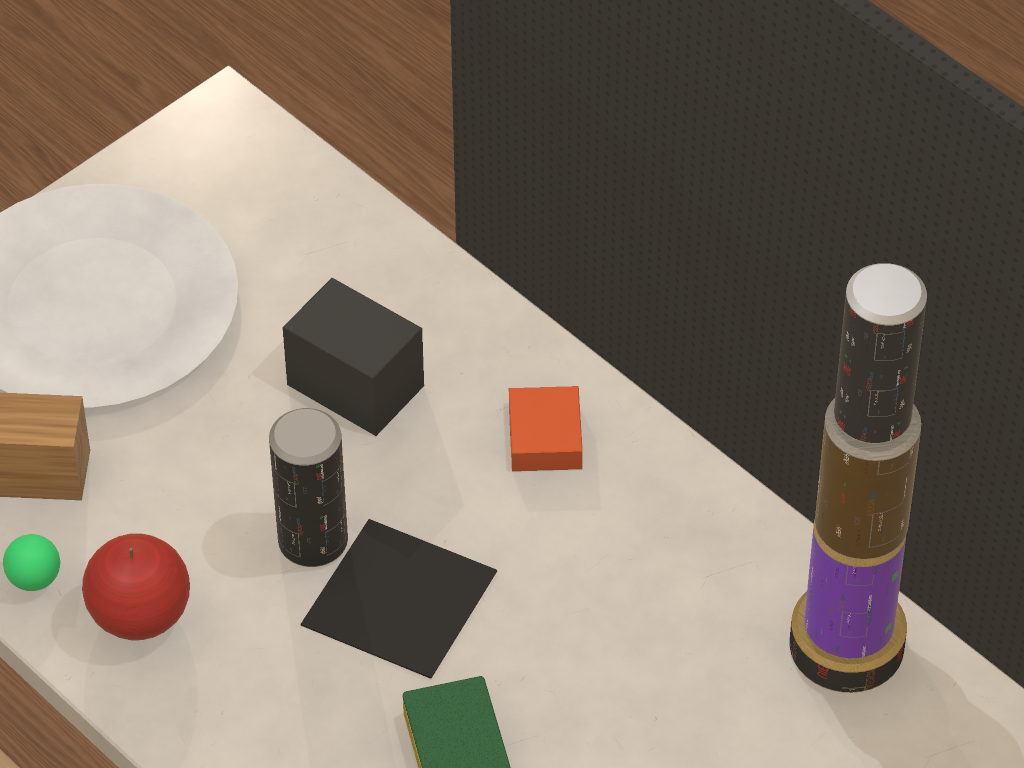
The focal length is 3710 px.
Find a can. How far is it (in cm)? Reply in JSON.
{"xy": [865, 490], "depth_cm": 254.7}
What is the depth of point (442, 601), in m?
2.782
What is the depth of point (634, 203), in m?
3.307
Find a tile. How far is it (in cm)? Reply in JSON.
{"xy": [399, 598], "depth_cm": 278.4}
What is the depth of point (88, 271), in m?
2.988
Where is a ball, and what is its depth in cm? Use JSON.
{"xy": [31, 562], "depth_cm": 276.2}
